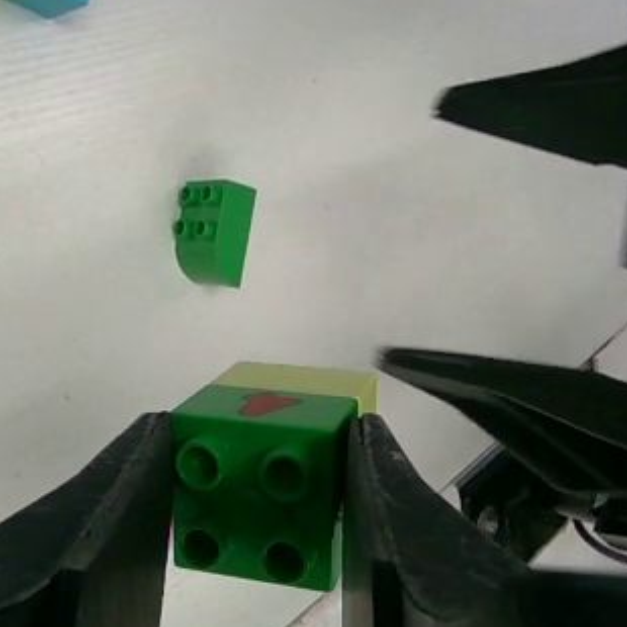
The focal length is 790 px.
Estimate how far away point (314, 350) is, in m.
0.451
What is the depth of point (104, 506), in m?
0.100
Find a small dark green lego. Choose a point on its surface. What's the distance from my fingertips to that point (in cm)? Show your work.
Where the fingertips would meet: pixel (245, 434), depth ≈ 14.9 cm
Small dark green lego: pixel (257, 452), depth ≈ 13.6 cm
Ahead = object depth - fingertip depth = 13.6 - 14.9 = -1.3 cm
Right of the fingertips ≈ 0.3 cm
Down from the fingertips ≈ 0.2 cm
Distance = sqrt(ahead^2 + right^2 + down^2) = sqrt((-1.3)^2 + 0.3^2 + 0.2^2) = 1.3 cm
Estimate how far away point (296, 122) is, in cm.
42.2
